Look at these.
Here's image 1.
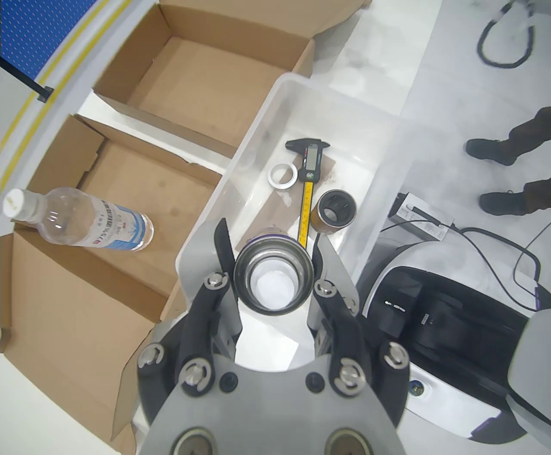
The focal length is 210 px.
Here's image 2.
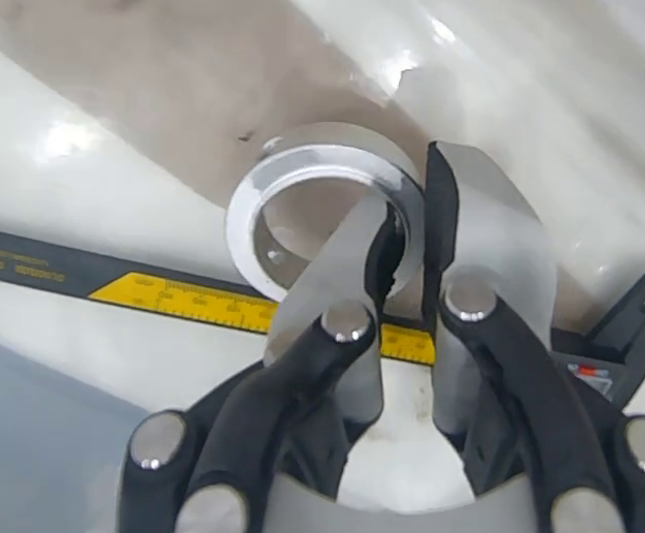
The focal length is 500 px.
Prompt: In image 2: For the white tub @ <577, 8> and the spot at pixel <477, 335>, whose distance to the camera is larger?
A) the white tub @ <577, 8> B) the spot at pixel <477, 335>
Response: A

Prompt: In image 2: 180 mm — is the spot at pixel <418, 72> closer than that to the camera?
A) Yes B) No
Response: A

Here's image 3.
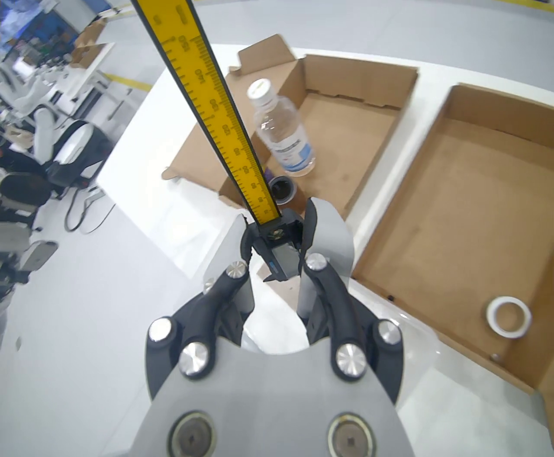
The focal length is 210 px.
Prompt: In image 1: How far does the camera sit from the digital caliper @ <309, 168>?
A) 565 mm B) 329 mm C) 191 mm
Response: B

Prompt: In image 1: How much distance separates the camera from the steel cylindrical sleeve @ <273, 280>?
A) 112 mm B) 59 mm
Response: A

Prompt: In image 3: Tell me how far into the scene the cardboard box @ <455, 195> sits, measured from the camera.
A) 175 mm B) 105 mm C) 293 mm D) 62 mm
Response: C

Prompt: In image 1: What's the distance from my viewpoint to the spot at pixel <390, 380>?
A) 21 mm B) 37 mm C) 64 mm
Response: C

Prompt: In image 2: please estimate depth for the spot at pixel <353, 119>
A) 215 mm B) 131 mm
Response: B

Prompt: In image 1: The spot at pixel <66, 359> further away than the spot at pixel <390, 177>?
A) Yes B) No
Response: A

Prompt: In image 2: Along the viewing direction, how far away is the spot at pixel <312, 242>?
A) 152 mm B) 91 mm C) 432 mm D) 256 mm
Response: A

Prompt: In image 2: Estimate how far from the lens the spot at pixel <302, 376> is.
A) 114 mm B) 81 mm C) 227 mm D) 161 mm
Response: B

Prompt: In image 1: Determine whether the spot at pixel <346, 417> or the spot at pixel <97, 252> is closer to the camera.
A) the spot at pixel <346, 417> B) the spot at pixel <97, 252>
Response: A

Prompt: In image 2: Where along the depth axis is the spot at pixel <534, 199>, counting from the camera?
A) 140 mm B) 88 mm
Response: A

